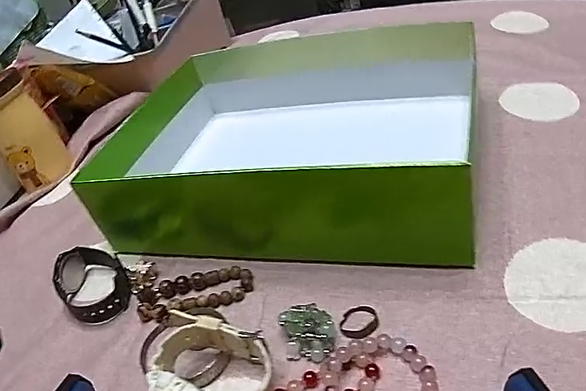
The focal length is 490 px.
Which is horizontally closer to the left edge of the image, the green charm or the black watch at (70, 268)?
The black watch.
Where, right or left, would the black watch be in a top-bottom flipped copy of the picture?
Left.
